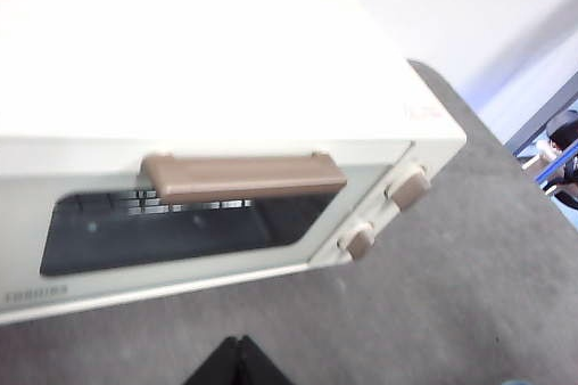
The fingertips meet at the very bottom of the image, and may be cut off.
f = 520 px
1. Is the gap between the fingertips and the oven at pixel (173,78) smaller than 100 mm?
no
